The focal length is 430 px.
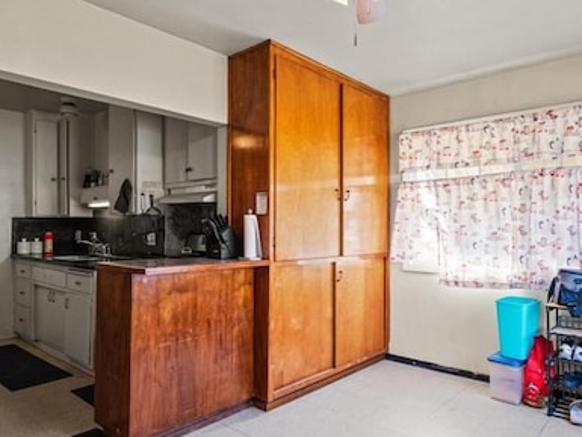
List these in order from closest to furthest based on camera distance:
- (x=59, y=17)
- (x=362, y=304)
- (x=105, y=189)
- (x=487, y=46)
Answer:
(x=59, y=17) → (x=487, y=46) → (x=362, y=304) → (x=105, y=189)

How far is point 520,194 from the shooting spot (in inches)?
128

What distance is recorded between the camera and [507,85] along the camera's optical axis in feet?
11.3

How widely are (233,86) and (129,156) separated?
1.38 metres

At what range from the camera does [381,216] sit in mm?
3980

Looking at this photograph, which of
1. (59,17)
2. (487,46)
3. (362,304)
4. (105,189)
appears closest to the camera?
(59,17)

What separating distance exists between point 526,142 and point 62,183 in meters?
4.59

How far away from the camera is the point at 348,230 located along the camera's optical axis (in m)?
3.58

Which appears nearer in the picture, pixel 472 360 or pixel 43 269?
pixel 472 360

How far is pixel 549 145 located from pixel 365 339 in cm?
210

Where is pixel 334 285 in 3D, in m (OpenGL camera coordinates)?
(0.35, -0.54, -3.42)

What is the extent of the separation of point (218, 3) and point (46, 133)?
3256 millimetres

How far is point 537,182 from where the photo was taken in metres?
3.18

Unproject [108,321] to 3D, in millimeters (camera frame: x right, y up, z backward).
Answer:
(-1047, -596, -2473)

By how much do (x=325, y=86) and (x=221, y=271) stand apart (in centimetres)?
167

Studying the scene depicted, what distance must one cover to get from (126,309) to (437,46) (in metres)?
2.62

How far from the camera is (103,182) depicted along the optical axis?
4599 millimetres

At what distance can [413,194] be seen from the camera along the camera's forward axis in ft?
12.6

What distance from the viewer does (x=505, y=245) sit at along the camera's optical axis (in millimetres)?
3307

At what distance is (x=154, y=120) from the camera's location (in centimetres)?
406

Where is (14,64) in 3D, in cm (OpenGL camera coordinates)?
(-138, 76, -226)

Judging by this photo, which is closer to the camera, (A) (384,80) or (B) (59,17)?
(B) (59,17)

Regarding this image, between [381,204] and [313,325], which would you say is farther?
[381,204]
